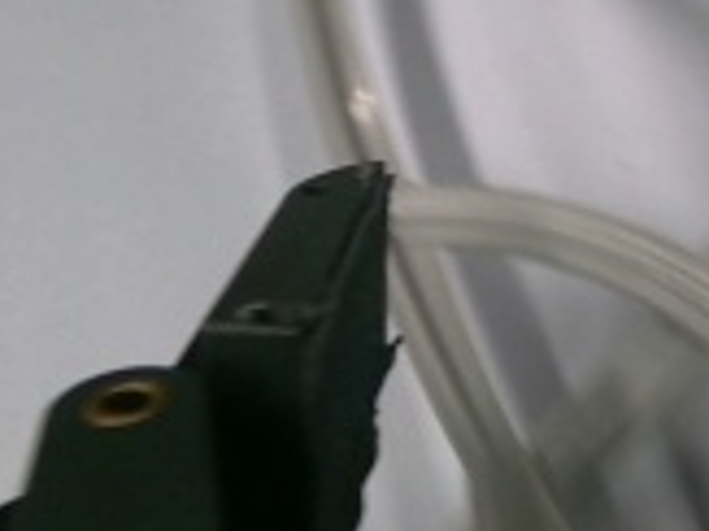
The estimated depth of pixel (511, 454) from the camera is 6.0 inches.
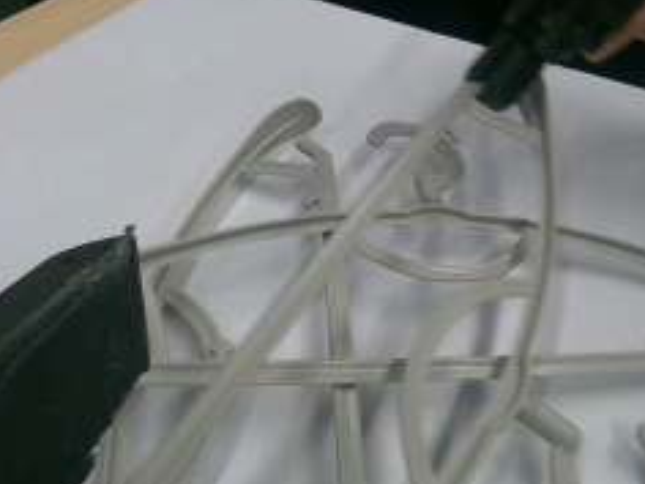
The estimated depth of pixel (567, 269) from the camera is 13.4 inches.
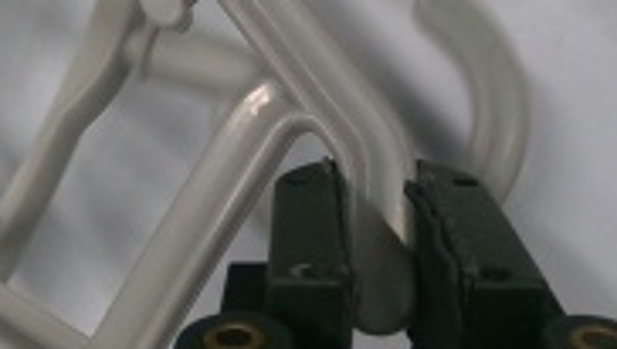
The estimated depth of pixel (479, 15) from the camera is 7.1 inches.
